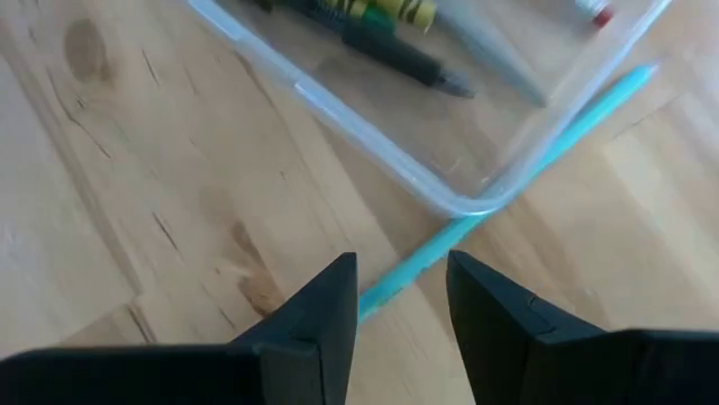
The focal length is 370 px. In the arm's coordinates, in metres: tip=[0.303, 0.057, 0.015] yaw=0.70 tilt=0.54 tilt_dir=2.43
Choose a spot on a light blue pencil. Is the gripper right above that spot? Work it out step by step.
Light blue pencil: pixel (406, 273)
Where the gripper would land: (401, 268)
Error right in the image ≈ 0.002 m
Error up in the image ≈ -0.002 m
Image right, in the arm's axes = (cos(yaw), sin(yaw)) = (cos(0.70), sin(0.70)) = (0.765, 0.644)
Image up, in the arm's axes = (-sin(yaw), cos(yaw)) = (-0.644, 0.765)
Move = error right × image right + error up × image up = 0.002 × (0.765, 0.644) + (-0.002) × (-0.644, 0.765) = (0.003, 0.000) m
New position = tip + move = (0.303, 0.057) + (0.003, 0.000) = (0.306, 0.057) m
Distance to move = √(0.003² + 0.000²) = 0.003 m
Lined up (within 0.02 m)? 0.003 < 0.02, so yes
